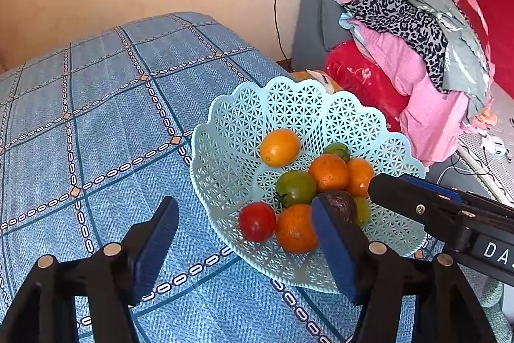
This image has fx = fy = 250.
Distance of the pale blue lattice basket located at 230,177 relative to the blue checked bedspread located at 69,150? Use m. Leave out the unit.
0.201

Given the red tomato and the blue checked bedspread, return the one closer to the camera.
red tomato

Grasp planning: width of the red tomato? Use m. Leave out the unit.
0.027

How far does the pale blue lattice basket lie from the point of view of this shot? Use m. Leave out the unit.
0.215

